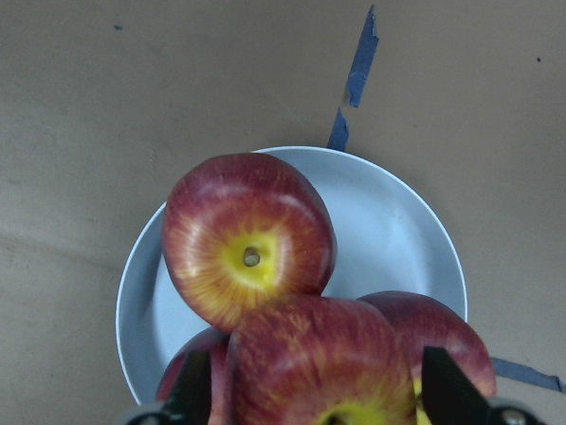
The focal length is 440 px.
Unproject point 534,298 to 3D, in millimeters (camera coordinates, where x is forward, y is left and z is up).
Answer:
(256, -146, -50)

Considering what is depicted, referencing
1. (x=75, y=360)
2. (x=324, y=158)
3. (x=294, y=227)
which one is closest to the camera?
(x=294, y=227)

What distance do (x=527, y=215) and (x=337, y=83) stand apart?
131 millimetres

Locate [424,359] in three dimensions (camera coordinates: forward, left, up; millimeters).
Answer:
(149, -48, -49)

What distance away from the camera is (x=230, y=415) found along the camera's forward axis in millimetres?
131

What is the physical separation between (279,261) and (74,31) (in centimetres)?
16.1

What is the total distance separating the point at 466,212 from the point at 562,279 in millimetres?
72

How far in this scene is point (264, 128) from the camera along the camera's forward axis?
0.773 ft

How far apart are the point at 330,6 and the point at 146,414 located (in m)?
0.208

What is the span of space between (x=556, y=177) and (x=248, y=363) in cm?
21.2

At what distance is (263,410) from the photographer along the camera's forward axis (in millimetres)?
125

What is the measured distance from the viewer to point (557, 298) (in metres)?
0.257

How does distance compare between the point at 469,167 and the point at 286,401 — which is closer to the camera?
the point at 286,401

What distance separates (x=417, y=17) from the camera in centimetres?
23.4

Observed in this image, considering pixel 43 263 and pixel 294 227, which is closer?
pixel 294 227

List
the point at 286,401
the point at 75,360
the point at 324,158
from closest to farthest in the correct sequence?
the point at 286,401
the point at 324,158
the point at 75,360

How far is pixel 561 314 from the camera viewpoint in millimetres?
258

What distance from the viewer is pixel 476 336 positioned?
0.193 metres

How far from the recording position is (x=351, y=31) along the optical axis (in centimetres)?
23.3

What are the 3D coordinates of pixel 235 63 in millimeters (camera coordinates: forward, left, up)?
(231, 25, 79)

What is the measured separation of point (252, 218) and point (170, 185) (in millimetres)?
82

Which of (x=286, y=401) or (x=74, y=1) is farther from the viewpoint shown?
(x=74, y=1)

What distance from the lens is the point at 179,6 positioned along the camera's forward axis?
0.226 meters
